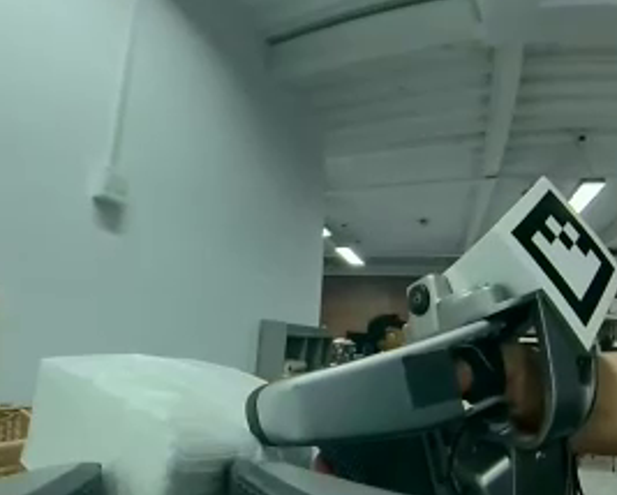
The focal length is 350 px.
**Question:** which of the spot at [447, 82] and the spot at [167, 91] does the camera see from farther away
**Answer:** the spot at [447, 82]

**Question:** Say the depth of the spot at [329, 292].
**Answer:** 16.4 feet

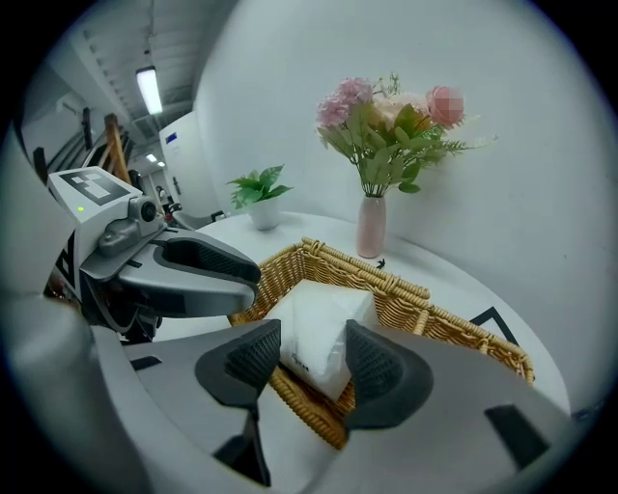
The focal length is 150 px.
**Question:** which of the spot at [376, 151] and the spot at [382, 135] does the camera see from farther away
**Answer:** the spot at [376, 151]

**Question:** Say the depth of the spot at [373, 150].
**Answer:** 0.6 feet

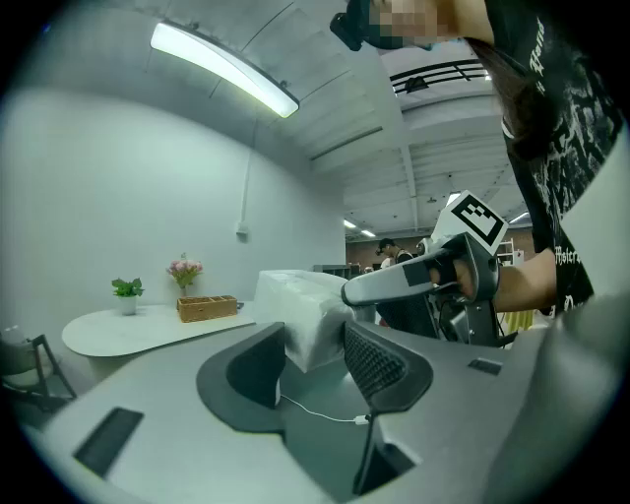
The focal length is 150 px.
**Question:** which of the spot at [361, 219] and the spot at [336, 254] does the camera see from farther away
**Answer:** the spot at [361, 219]

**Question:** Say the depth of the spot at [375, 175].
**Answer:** 8.1 feet

